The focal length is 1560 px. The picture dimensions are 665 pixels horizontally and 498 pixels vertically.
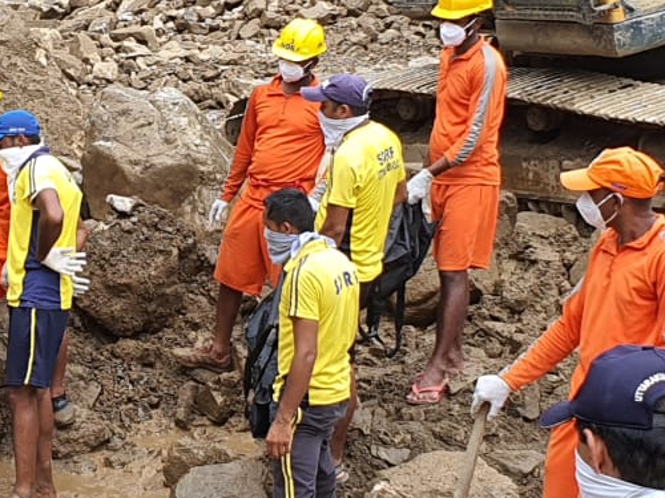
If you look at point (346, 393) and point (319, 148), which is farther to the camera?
point (319, 148)

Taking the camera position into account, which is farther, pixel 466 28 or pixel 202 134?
pixel 202 134

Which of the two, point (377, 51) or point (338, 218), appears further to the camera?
point (377, 51)

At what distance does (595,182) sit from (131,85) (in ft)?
23.8

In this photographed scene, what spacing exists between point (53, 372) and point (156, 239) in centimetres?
165

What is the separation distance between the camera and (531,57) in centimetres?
1055

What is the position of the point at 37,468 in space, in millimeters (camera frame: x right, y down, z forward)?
(-1365, 1023, 7177)

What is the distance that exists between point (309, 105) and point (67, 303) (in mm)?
1709

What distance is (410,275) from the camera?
26.2 ft

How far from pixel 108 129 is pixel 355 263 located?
2656 mm

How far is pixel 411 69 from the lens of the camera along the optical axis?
422 inches

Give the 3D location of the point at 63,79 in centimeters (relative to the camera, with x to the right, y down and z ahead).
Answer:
(-193, -122, 1110)

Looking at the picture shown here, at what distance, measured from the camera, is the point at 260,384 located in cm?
624

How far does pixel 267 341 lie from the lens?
20.5ft

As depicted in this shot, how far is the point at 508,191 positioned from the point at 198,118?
6.78ft

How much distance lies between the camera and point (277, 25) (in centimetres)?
1365

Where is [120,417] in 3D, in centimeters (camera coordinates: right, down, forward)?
(-111, 89, 814)

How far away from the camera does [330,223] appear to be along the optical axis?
23.5 ft

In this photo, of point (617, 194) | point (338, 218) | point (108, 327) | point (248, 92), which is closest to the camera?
point (617, 194)

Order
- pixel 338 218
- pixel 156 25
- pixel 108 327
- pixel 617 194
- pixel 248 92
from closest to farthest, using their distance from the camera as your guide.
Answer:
pixel 617 194, pixel 338 218, pixel 108 327, pixel 248 92, pixel 156 25

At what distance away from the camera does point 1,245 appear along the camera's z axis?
739 centimetres

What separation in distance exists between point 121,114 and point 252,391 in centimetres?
333

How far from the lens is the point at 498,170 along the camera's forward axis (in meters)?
7.89
